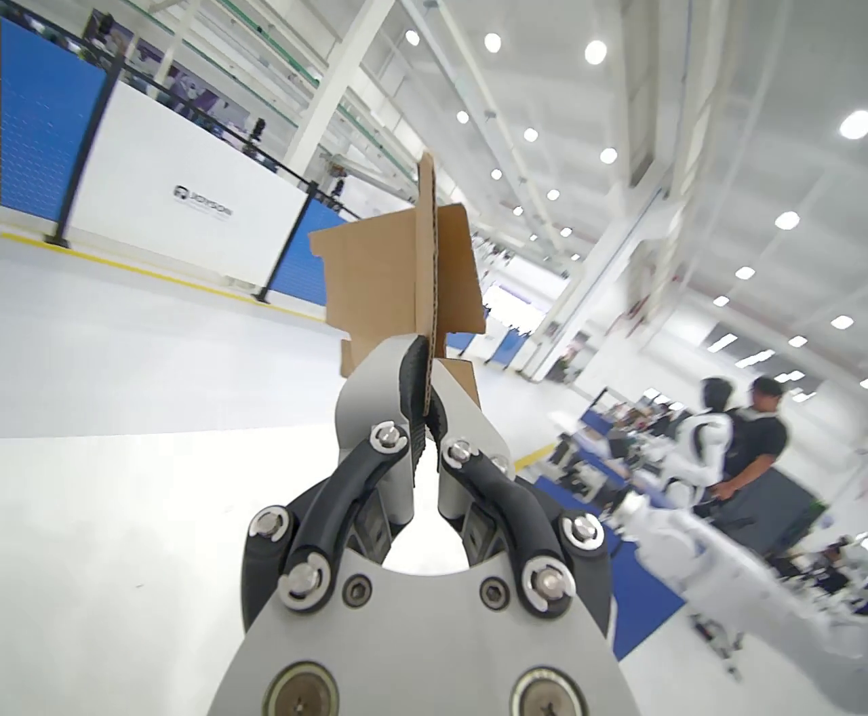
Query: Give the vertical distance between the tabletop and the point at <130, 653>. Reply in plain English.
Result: It's 0.0 centimeters up.
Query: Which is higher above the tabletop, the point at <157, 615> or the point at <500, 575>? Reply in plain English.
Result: The point at <500, 575> is higher.
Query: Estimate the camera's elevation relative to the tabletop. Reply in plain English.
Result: It's 33.8 centimeters up.
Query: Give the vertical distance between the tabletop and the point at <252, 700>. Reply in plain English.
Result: Its height is 27.2 centimeters.
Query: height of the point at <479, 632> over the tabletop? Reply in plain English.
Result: Its height is 29.4 centimeters.
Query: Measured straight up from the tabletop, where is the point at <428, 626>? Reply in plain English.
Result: It's 29.0 centimeters up.
